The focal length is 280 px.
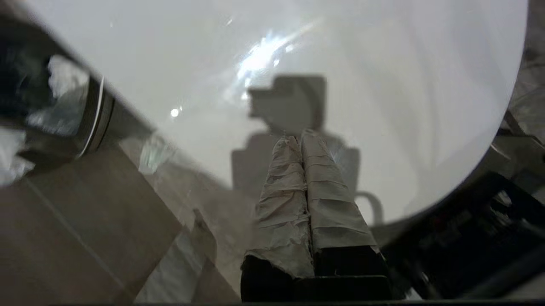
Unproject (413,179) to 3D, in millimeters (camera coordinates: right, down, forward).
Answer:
(153, 24, 302)

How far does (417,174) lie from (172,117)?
0.868 ft

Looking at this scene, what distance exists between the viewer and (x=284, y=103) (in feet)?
0.93

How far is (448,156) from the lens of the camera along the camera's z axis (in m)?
0.29

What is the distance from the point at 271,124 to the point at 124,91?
0.15 metres

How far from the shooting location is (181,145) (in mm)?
279

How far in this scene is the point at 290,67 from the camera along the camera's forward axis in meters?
0.28

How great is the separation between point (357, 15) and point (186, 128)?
202mm

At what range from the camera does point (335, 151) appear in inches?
11.74

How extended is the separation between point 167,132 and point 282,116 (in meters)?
0.12

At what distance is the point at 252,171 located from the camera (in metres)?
0.29

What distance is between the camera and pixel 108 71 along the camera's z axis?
26.3 centimetres

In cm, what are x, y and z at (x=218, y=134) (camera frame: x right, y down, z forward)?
(-5.6, -2.3, 28.2)

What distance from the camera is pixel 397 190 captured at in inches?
12.05

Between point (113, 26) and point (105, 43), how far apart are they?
18mm

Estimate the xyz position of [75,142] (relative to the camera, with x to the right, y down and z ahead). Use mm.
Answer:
(-325, -23, 451)

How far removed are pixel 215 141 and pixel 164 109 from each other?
59 millimetres

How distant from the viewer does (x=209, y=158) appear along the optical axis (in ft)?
0.93
